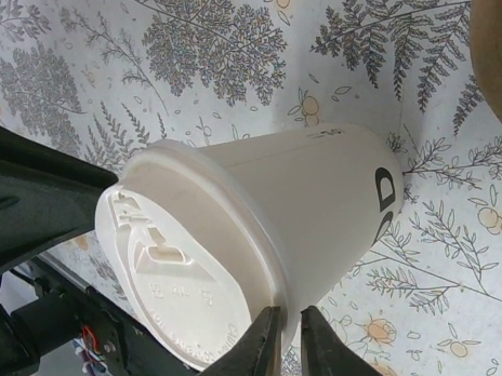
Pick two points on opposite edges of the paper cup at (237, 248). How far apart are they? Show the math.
Physical size ~ 11.3 cm
Edges: (110, 262), (379, 234)
Size in the image = sqrt((379 - 110)**2 + (262 - 234)**2) = 270 px
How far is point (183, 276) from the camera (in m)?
0.161
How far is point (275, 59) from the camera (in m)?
0.247
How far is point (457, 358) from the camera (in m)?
0.250
